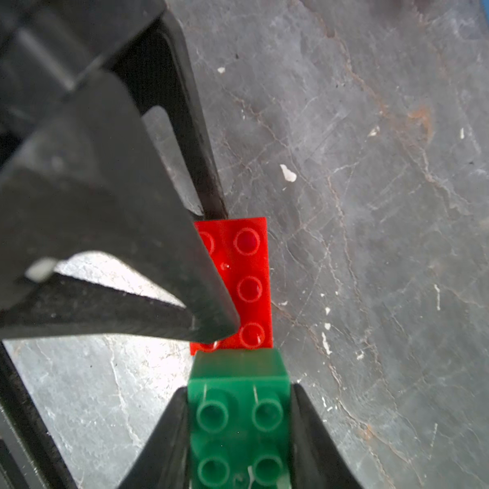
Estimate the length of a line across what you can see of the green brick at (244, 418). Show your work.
True size ≈ 2.9 cm
Opposite edges: (190, 418), (288, 418)
Apparent size = 288 - 190 = 98 px
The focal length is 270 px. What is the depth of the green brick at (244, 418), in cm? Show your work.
Distance from the camera = focal length * true size / apparent size = 270 * 2.9 / 98 = 8.0 cm
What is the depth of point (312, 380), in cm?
16.9
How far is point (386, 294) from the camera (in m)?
0.17
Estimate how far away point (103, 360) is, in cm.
16.2
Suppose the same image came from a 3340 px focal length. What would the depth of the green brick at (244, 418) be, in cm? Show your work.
Distance from the camera = focal length * true size / apparent size = 3340 * 2.9 / 98 = 98.8 cm
